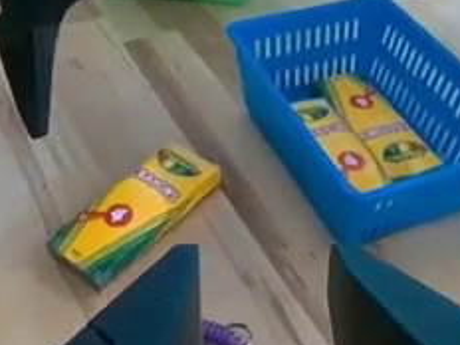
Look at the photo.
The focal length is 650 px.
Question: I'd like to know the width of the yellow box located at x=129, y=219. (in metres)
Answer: Around 0.038 m

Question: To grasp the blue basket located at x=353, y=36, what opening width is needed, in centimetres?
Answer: Around 11.7 cm

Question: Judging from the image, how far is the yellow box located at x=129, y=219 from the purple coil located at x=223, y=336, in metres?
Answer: Around 0.080 m

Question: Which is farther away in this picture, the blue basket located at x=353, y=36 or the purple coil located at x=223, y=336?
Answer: The blue basket

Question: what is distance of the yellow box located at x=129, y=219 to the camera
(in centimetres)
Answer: Around 33.2 cm

